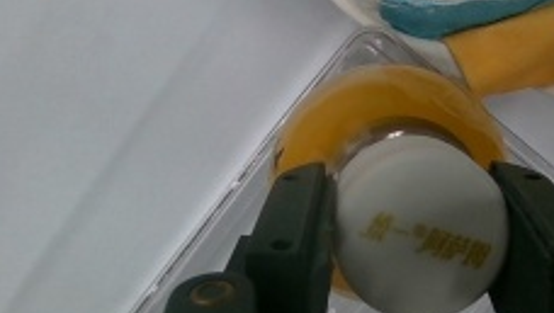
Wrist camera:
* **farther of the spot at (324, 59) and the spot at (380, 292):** The spot at (324, 59)
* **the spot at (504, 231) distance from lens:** 84 mm
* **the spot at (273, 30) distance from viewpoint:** 265 mm
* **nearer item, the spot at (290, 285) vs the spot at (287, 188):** The spot at (290, 285)
